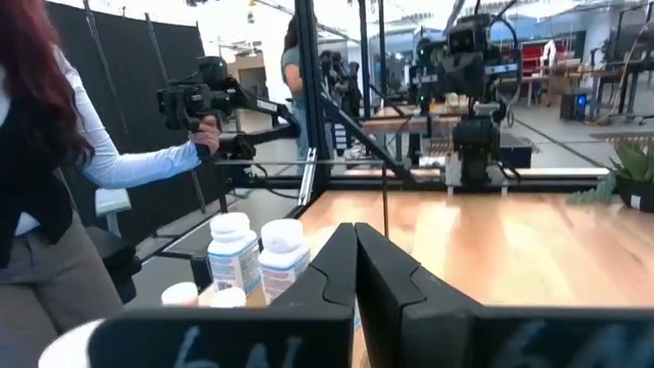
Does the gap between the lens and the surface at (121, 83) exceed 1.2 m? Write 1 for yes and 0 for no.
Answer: 1
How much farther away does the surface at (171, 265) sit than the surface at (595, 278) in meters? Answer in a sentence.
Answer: The front-to-back separation from the surface at (595, 278) back to the surface at (171, 265) is 1.91 m.
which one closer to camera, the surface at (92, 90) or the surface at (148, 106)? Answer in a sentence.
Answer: Between the surface at (92, 90) and the surface at (148, 106), the lens is nearest to the surface at (92, 90).
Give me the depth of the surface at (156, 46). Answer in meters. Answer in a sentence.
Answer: From the viewpoint of this photo, the surface at (156, 46) is 2.74 m away.
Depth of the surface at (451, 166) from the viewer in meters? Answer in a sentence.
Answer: The camera sees the surface at (451, 166) at a depth of 0.75 m.
